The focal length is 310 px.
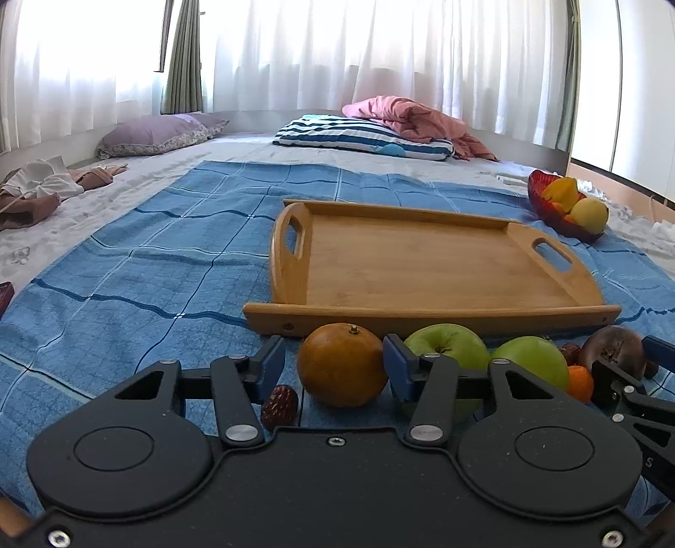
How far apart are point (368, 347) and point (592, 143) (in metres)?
1.85

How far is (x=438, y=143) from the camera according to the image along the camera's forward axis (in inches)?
43.79

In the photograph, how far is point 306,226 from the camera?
37.4 cm

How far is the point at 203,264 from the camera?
0.30 meters

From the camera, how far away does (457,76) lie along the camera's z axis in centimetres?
141.2

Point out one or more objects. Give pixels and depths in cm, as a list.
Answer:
- purple pillow (155,132): 101.5 cm
- empty wooden tray (422,269): 31.8 cm
- large orange (341,365): 15.3 cm
- red date (279,404): 15.5 cm

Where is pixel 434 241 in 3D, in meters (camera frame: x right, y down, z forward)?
(0.123, -0.031, 0.385)

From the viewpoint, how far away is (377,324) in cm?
21.8

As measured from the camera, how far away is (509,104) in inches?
57.66

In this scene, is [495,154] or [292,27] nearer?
[292,27]

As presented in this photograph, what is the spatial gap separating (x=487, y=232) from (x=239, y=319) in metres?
0.38

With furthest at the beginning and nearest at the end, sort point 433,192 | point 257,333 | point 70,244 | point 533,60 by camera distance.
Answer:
point 533,60 > point 433,192 > point 70,244 > point 257,333

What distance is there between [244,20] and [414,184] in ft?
4.85

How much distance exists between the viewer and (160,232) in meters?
0.36

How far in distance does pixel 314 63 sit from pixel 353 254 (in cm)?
154.1

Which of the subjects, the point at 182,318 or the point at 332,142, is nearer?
the point at 182,318

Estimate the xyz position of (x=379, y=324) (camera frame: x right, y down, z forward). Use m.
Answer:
(0.030, 0.041, 0.218)

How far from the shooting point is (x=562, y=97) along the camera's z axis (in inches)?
54.52
